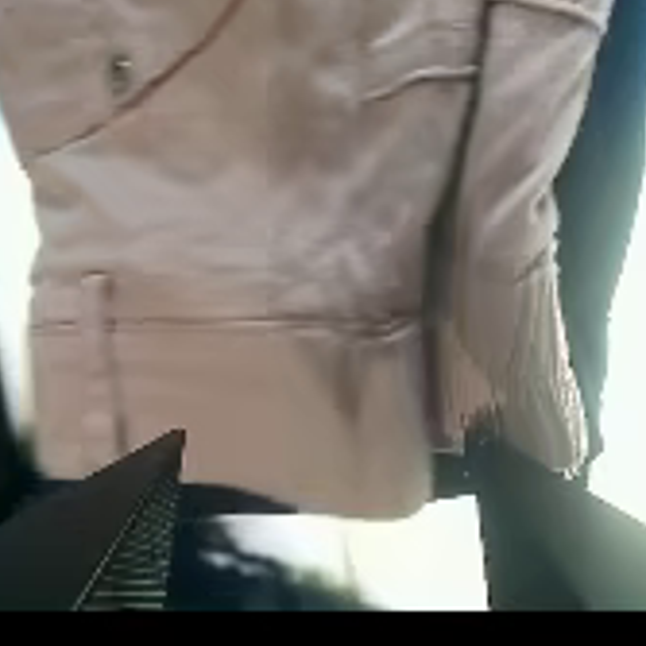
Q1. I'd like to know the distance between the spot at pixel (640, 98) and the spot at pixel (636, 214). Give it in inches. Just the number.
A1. 1.0

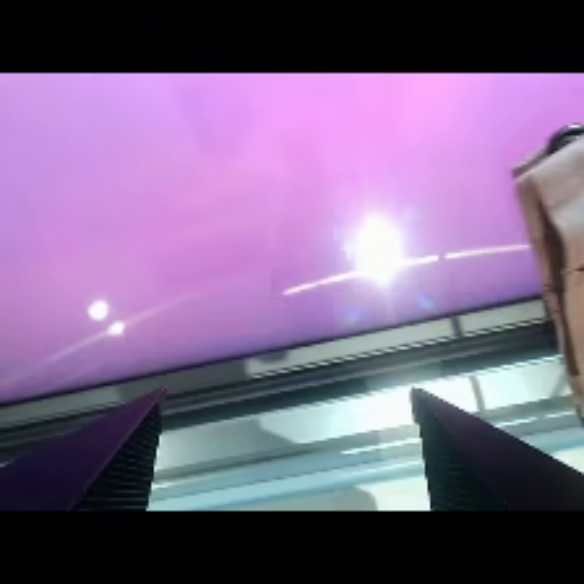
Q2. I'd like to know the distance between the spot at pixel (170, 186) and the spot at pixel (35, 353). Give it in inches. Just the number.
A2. 4.4

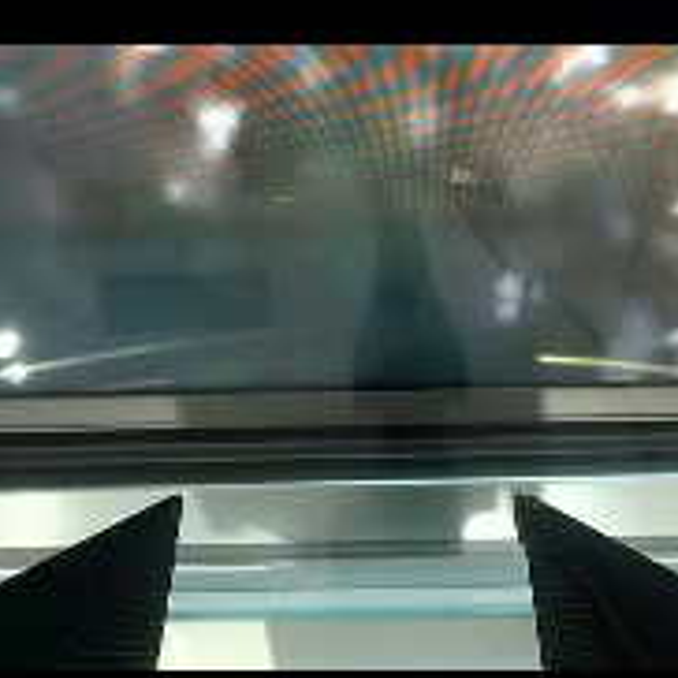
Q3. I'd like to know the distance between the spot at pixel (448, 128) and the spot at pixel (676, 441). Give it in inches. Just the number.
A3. 4.8

